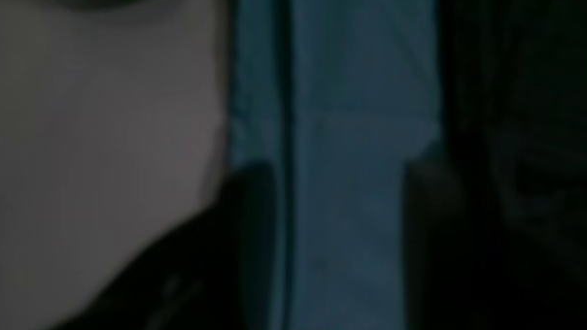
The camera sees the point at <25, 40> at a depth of 245 millimeters.
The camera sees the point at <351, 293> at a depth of 265 millimeters.
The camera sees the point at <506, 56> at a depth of 319 millimeters.
